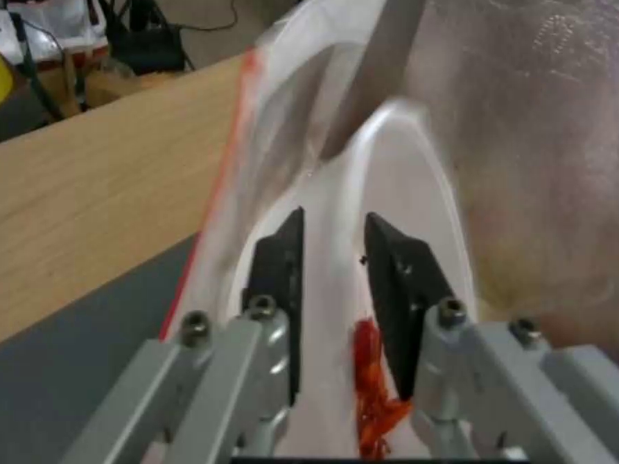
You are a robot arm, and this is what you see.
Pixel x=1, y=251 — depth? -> roughly 40 cm
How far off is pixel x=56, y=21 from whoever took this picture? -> roughly 134 cm
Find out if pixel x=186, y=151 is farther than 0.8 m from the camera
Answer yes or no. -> no
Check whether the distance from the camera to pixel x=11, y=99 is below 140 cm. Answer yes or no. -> yes
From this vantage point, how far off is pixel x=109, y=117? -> roughly 53 cm
